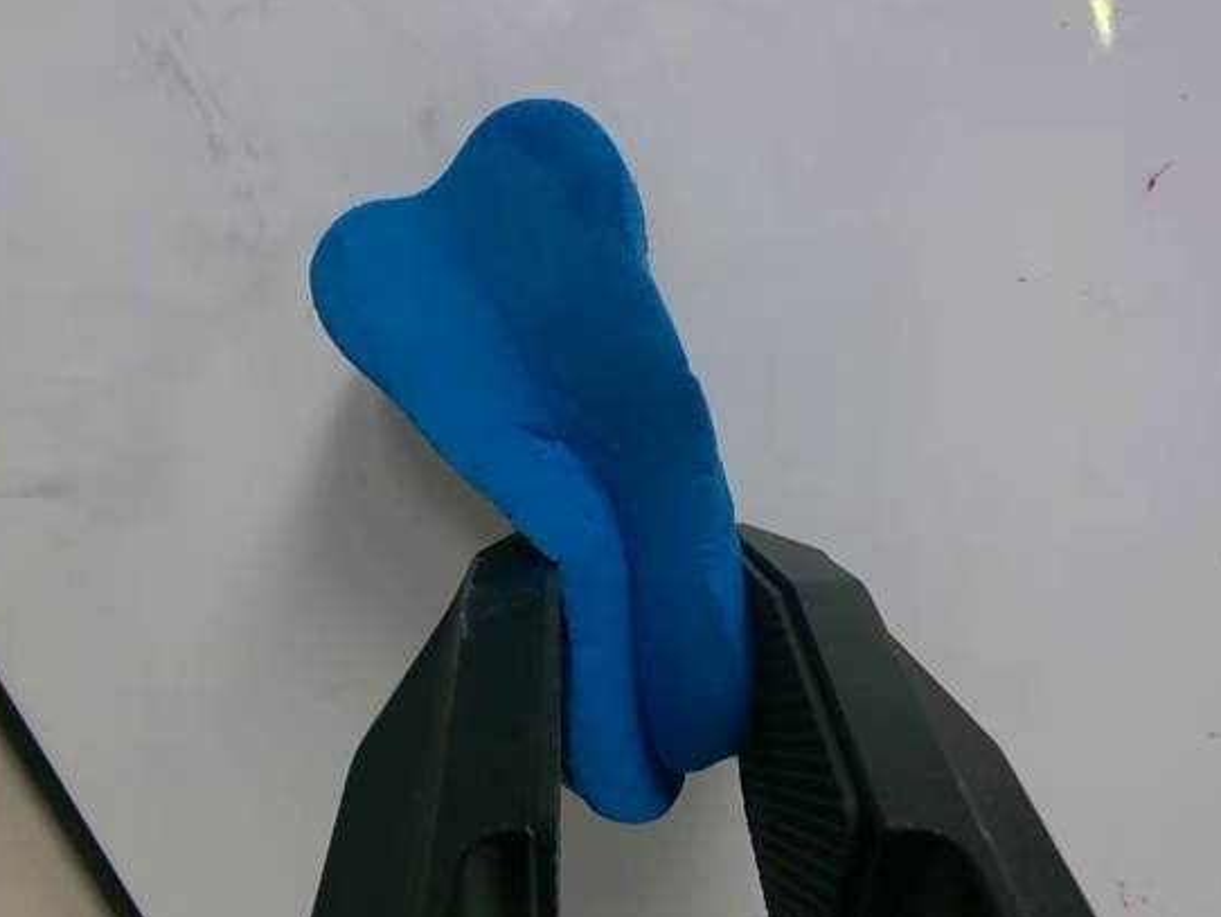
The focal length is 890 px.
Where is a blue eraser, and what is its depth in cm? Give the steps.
Pixel: (494, 298)
Edges: (439, 179), (740, 738)
Size in the image = √((740 - 439)² + (738 - 179)²) = 635 px
Real size ≈ 7.0 cm
Depth = focal length × real size / size in the image = 890 × 7.0 / 635 = 9.8 cm
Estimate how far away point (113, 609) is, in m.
0.129
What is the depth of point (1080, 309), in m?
0.113
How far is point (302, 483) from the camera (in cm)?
12.5
